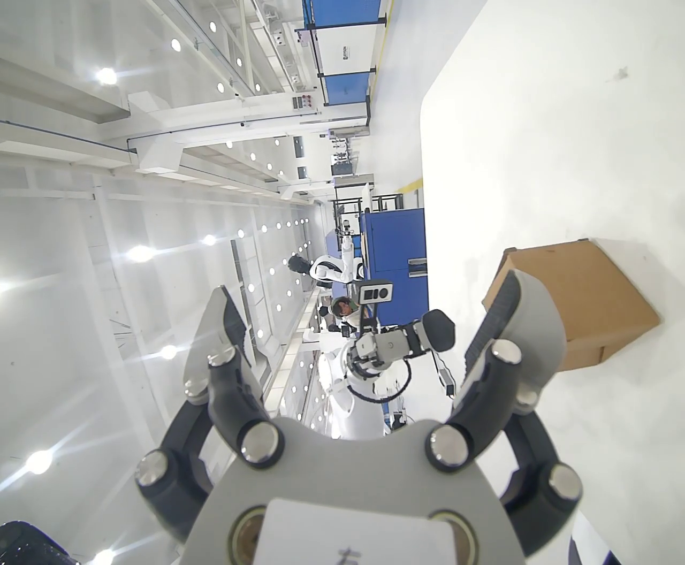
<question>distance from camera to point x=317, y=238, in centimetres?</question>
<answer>632.2</answer>
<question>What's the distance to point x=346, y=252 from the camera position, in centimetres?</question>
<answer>212.0</answer>
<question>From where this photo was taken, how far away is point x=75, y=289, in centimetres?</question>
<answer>269.3</answer>
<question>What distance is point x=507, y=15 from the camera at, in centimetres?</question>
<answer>28.3</answer>
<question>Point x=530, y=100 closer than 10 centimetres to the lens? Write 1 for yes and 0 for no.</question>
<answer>0</answer>
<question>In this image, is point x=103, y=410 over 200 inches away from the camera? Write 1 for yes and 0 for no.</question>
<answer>0</answer>
